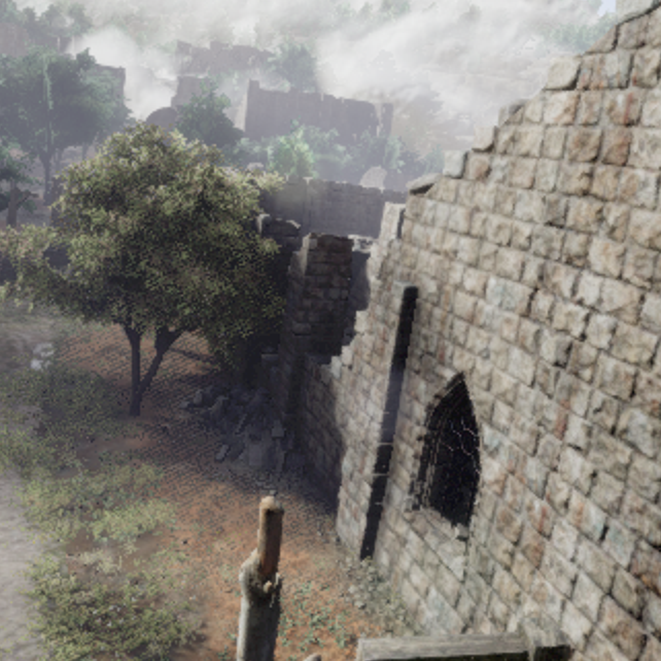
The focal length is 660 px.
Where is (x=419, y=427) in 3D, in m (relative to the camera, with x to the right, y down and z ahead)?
(1.69, 1.80, 12.77)

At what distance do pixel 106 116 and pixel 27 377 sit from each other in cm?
4291

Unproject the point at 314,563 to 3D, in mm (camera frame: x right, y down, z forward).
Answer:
(-337, 4722, 14014)

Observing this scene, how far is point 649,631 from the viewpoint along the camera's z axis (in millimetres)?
7908

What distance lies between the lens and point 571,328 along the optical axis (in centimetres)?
909

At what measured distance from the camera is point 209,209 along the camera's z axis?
697 inches

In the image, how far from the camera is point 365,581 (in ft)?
44.9

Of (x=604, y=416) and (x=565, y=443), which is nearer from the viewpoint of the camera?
(x=604, y=416)

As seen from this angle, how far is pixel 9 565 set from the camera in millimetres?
12550

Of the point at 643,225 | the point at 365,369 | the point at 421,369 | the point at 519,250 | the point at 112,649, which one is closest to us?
the point at 643,225

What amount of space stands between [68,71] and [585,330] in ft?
188

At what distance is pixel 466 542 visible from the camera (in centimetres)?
1144

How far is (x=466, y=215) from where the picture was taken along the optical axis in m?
11.3

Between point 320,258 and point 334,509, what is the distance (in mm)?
6389

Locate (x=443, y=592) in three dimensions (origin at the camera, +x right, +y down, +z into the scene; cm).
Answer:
(198, 451, 1192)

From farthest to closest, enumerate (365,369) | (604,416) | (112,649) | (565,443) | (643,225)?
(365,369) > (112,649) > (565,443) > (604,416) > (643,225)

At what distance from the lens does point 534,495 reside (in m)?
9.77

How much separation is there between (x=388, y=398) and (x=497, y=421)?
307 centimetres

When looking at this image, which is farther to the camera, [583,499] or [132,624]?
[132,624]

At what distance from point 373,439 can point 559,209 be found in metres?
6.43

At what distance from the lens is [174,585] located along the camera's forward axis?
1267cm

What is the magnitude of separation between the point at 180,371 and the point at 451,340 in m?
14.6
